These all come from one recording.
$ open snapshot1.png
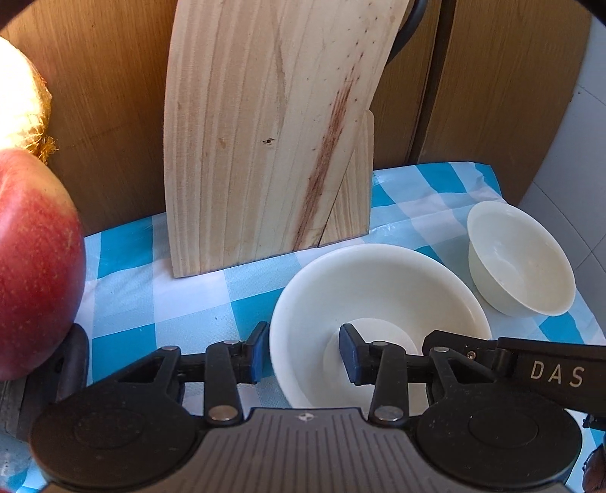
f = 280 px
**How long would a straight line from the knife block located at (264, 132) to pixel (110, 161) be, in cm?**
14.3

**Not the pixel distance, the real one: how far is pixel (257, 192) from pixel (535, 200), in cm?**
59.8

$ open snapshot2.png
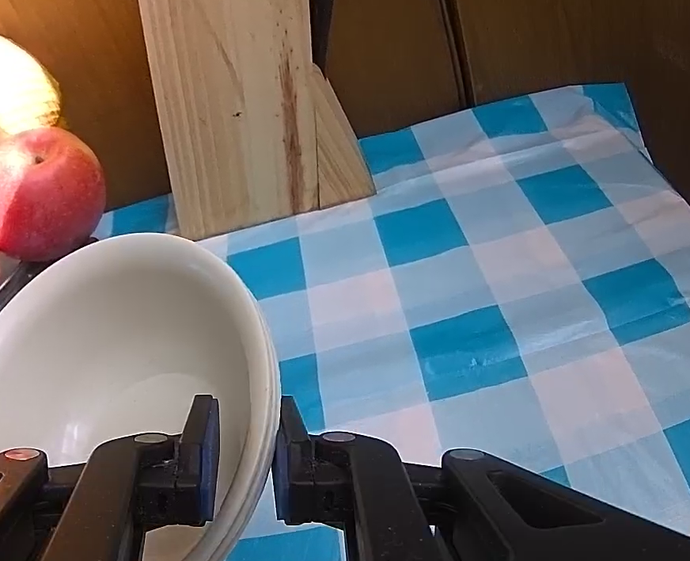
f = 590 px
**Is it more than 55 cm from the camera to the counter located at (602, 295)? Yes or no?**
no

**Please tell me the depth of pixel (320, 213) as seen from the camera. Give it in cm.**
45.3

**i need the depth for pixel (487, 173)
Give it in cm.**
44.5

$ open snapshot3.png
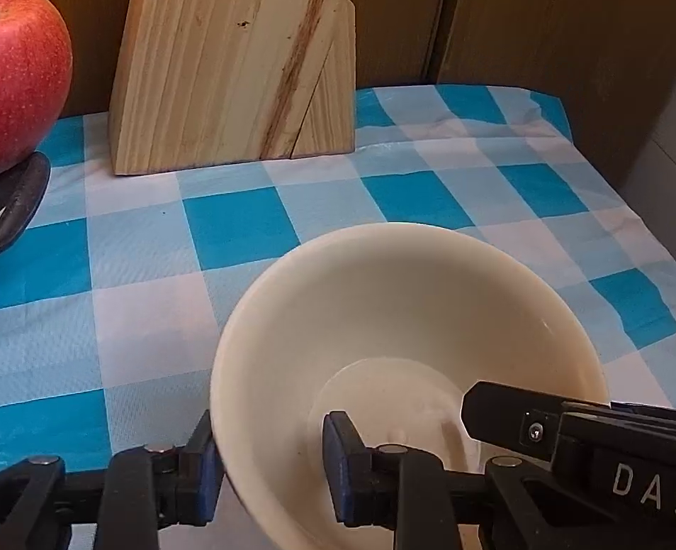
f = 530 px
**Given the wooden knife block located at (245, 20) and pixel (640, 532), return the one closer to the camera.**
pixel (640, 532)

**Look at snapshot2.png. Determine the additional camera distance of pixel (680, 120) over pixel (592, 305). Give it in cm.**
20.8

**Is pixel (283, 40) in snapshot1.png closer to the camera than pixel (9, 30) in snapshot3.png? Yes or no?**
yes

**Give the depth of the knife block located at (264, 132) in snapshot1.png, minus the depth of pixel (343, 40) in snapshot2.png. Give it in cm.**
-31.7

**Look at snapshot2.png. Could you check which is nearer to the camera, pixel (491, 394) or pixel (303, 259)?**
pixel (491, 394)

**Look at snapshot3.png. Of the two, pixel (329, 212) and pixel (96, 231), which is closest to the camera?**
pixel (96, 231)

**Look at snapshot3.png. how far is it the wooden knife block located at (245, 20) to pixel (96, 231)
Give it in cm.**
14.2

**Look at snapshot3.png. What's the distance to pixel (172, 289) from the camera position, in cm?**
25.1

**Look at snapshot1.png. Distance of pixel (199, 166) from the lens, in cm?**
13.7

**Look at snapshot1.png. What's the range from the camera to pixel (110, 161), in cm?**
17.7

